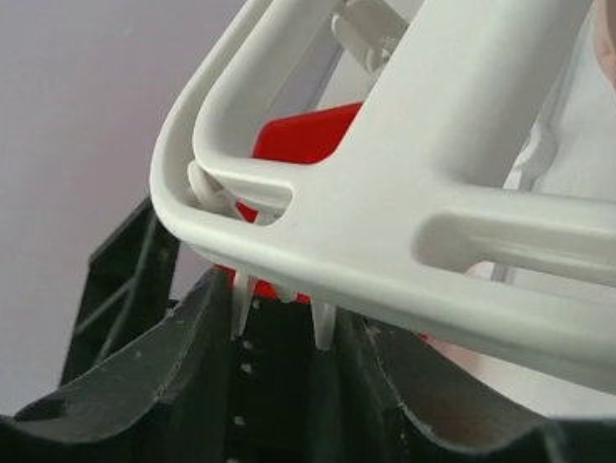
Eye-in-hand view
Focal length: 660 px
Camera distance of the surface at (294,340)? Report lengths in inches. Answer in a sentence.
The camera is separated from the surface at (294,340) by 8.3 inches.
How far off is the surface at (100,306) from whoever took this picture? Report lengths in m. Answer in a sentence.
The surface at (100,306) lies at roughly 0.200 metres from the camera.
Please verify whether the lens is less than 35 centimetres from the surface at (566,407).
no
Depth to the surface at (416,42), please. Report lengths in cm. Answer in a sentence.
The depth of the surface at (416,42) is 12.2 centimetres.
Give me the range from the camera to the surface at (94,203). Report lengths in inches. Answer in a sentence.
Relative to the camera, the surface at (94,203) sits at a depth of 33.8 inches.
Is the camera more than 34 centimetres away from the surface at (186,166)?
no
